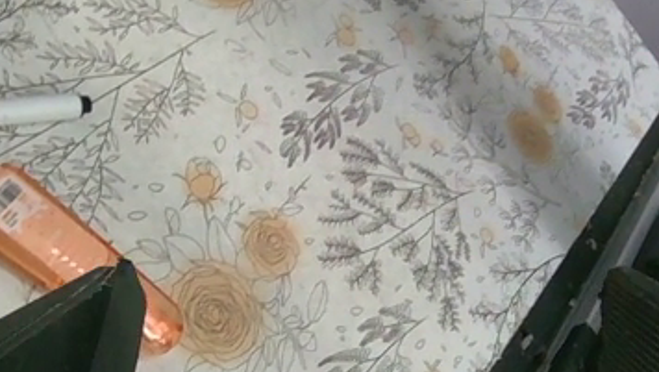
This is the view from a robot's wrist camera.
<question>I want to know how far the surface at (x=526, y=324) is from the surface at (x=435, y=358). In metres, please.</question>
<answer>0.077</answer>
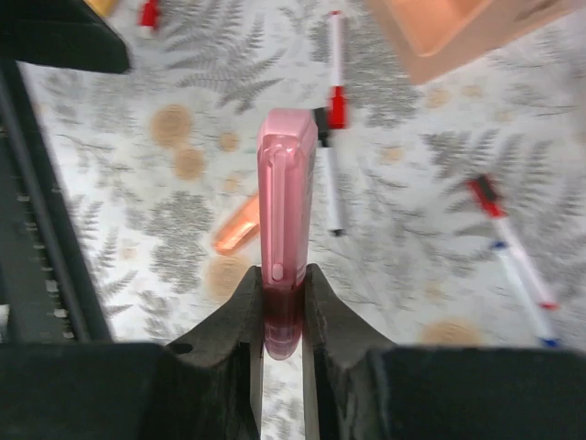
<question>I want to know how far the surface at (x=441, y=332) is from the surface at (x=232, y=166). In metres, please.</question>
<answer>0.209</answer>
